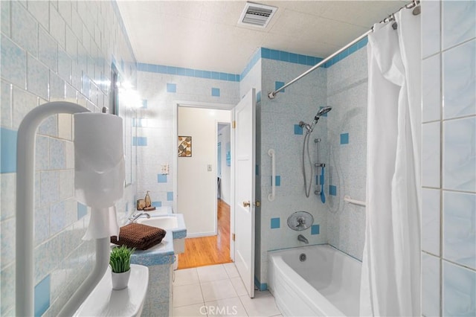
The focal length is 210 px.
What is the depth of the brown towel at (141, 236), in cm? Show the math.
Edges: (110, 240), (166, 232)
Actual span ≈ 33.4 cm
Apparent span = sqrt((166 - 110)^2 + (240 - 232)^2) = 57 px
Depth = focal length * actual span / apparent span = 210 * 33.4 / 57 = 123.1 cm
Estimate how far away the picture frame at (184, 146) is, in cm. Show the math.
Edges: (184, 135), (184, 157)
Actual span ≈ 35.1 cm
Apparent span = 157 - 135 = 22 px
Depth = focal length * actual span / apparent span = 210 * 35.1 / 22 = 335.0 cm
